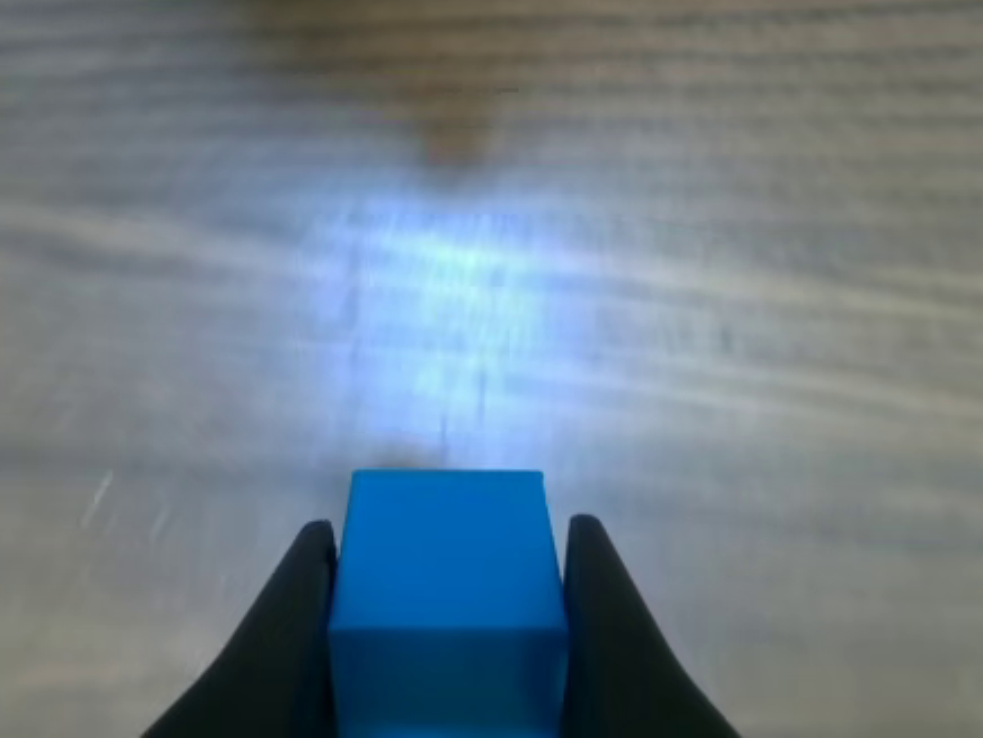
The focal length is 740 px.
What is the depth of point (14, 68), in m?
0.171
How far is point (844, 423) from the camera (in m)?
0.207
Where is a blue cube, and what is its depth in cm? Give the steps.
Position in the image: (449, 621)
Edges: (334, 603), (562, 603)
Size in the image = 562 − 334 = 228 px
Real size ≈ 2.4 cm
Depth = focal length × real size ÷ size in the image = 740 × 2.4 ÷ 228 = 7.8 cm
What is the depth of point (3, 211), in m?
0.185
